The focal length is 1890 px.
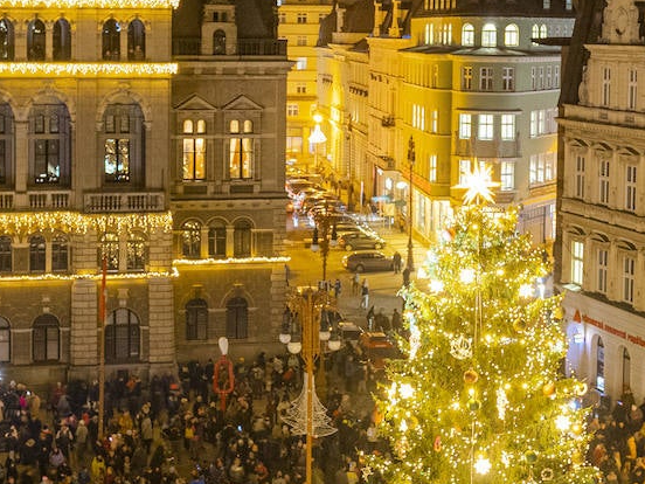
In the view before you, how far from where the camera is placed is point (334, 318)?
65397 millimetres

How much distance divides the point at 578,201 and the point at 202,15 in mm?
16071

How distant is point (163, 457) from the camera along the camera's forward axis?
168 ft

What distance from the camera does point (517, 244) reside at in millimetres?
29623

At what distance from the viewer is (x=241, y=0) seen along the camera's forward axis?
71.4m

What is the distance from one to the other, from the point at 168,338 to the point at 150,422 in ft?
39.8

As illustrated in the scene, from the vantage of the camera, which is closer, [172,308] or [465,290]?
[465,290]

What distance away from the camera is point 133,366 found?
67905 mm

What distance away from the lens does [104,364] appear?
2568 inches

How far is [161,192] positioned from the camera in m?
67.5

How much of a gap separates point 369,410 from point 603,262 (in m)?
9.61

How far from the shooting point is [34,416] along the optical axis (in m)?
57.9

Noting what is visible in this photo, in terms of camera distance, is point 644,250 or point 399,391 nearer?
point 399,391

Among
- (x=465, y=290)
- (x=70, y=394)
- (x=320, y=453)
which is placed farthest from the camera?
(x=70, y=394)

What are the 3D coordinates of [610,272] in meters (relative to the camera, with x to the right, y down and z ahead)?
(9.41, 1.02, 61.77)

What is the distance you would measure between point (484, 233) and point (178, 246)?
4095cm

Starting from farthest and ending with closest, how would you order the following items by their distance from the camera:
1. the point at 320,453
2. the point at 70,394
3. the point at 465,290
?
the point at 70,394, the point at 320,453, the point at 465,290

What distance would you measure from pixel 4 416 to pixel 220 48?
61.0 feet

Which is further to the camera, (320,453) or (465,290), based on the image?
(320,453)

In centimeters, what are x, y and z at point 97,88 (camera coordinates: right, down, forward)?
(-801, -546, 6740)

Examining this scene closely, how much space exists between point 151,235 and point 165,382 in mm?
7904

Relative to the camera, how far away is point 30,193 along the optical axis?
6661 centimetres

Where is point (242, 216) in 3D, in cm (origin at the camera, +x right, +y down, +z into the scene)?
(-298, -93, 7017)
